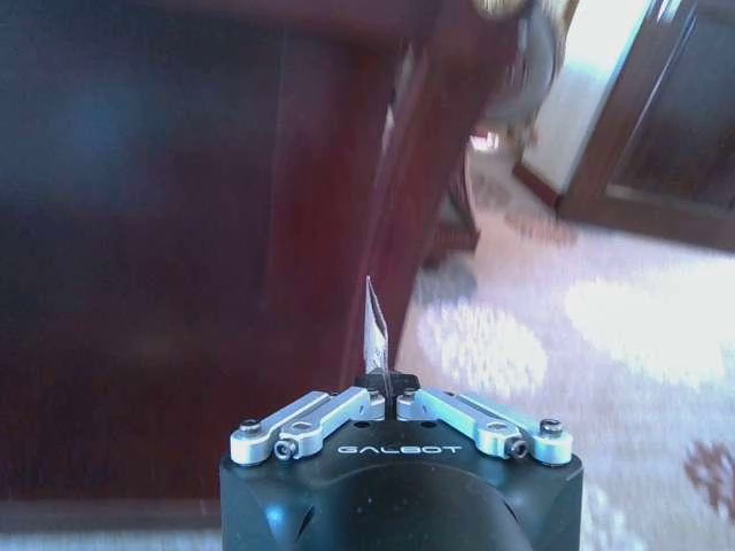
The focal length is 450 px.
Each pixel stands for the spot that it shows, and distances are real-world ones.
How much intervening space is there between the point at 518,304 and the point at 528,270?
0.750ft

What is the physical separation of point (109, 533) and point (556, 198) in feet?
6.17

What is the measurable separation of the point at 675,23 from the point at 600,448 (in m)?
1.42

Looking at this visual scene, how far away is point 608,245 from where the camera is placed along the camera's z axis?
173.1 cm

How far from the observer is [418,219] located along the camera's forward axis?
1.488ft

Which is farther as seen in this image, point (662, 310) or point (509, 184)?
point (509, 184)

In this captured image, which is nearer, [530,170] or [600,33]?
[600,33]

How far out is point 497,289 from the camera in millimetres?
1334

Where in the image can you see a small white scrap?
(376, 326)

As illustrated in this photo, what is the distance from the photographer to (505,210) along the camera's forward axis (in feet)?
6.09

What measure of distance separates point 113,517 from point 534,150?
212.8cm

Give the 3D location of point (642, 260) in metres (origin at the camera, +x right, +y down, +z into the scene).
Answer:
(1.051, -0.069, 1.676)

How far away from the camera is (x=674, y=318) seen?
4.502ft

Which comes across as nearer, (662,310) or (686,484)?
(686,484)

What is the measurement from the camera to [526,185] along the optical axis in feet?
7.00

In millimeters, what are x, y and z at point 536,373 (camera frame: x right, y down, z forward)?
(411, 225, 1057)

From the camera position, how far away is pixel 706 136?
163.9cm

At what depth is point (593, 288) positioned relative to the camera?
4.715 ft
